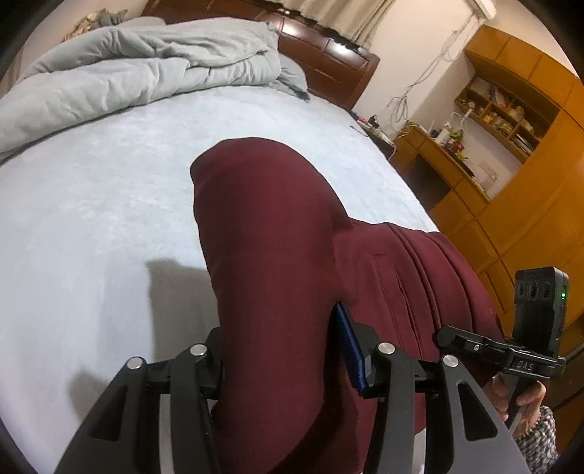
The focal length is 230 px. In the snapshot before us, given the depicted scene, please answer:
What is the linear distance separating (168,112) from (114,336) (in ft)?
1.75

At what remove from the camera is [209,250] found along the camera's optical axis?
0.344ft

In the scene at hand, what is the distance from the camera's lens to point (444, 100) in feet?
5.76

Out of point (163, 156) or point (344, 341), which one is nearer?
point (344, 341)

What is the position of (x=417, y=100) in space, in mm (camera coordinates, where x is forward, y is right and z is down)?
(1774, 1367, -1629)

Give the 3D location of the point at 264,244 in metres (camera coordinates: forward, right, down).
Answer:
(0.094, -0.012, -0.002)

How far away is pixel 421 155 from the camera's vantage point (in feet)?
6.29

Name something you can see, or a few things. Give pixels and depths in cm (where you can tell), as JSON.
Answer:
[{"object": "maroon pants", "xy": [277, 233], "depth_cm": 9.7}, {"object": "pale blue bed sheet", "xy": [91, 218]}, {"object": "dark wooden headboard", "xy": [328, 54]}, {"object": "desk", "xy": [439, 159], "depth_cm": 174.1}, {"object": "rumpled grey duvet", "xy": [127, 62]}]

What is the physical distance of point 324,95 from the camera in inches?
57.72

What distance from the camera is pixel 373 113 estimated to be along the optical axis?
6.072ft

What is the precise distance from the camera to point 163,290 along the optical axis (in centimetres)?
21.6

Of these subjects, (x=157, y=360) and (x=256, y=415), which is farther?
(x=157, y=360)

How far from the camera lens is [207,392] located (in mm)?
62

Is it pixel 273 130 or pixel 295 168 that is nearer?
pixel 295 168

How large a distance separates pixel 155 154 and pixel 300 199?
365 millimetres

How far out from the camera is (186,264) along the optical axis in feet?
0.82

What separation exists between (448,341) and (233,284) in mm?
180

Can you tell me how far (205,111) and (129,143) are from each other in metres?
0.29
